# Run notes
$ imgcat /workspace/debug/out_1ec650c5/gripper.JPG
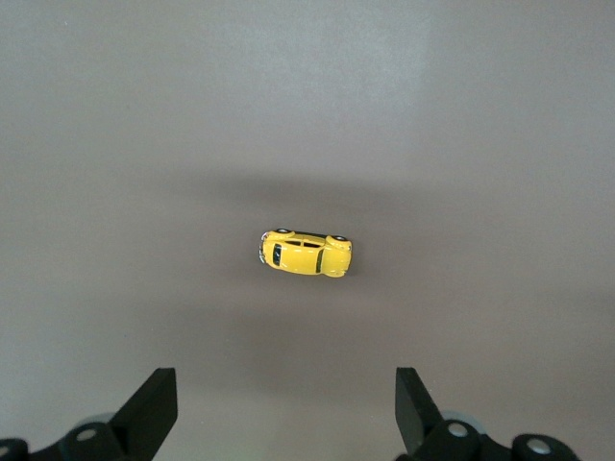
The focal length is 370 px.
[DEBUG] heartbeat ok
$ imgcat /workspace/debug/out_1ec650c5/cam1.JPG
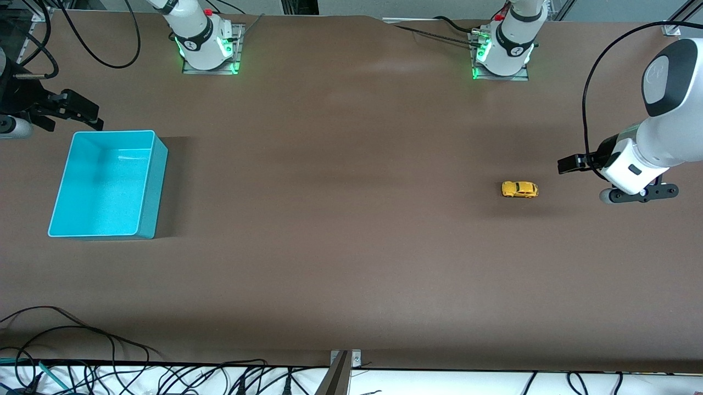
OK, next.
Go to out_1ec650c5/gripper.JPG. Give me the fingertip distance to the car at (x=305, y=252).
Estimated at 26.0 centimeters.
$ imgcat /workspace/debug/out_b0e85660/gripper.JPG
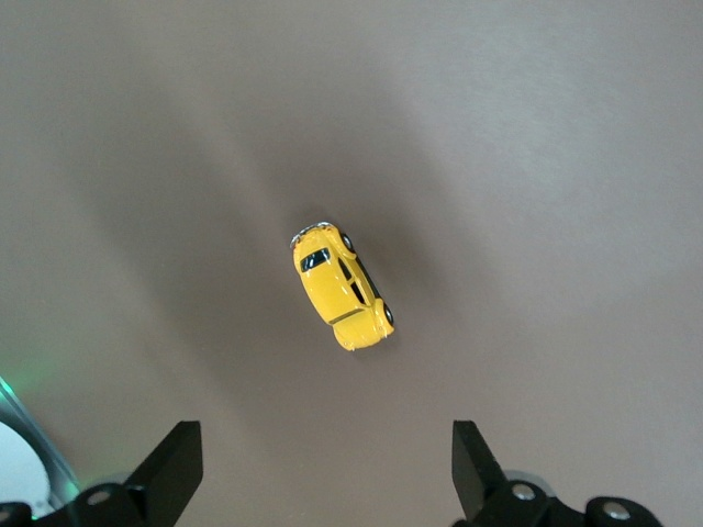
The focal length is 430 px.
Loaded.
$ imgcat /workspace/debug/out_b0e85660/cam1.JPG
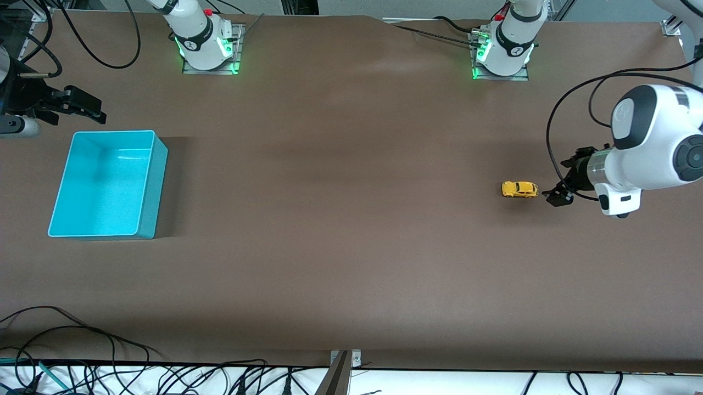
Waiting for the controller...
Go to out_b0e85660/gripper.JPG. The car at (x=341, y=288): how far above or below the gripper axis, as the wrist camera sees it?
Looks like 3.4 centimeters up.
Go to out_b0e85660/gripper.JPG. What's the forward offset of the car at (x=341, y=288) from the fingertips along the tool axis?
Estimated 15.8 centimeters.
